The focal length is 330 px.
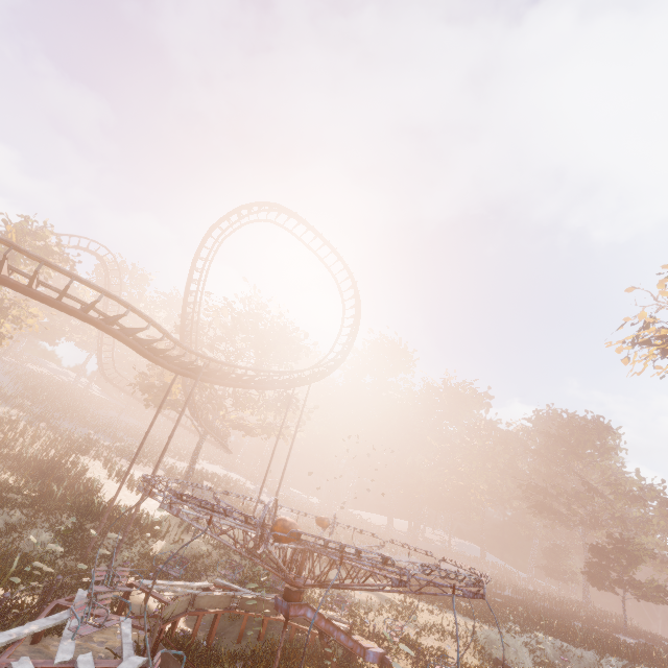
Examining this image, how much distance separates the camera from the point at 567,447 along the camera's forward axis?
53.8m

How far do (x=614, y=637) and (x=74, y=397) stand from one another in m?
66.5

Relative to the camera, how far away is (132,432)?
47.4m

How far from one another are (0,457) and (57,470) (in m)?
3.42

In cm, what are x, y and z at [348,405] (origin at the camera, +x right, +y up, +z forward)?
(303, -1539, 7188)

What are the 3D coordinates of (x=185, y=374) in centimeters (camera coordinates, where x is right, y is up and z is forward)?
(-777, -210, 1745)

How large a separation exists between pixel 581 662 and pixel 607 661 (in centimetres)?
141

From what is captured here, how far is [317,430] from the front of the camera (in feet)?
214

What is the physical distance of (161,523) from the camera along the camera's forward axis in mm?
20547

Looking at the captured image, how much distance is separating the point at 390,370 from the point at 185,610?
67.4m

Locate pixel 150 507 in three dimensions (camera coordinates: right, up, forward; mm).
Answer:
(-13942, -13227, 25422)

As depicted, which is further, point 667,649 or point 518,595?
point 518,595

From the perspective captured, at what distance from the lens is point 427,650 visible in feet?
47.4

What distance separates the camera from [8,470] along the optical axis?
21.0 m

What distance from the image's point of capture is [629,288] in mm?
22906

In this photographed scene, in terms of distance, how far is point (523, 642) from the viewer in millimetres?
18797

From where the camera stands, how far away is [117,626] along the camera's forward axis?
10.8 m

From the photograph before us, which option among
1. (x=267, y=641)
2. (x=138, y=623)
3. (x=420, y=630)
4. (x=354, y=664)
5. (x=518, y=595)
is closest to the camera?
(x=138, y=623)

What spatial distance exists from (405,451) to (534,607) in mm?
36358

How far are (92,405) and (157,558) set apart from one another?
4760cm

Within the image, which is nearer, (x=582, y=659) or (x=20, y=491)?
(x=20, y=491)

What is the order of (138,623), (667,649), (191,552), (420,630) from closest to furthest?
1. (138,623)
2. (420,630)
3. (191,552)
4. (667,649)

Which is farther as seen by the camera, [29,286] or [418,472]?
[418,472]
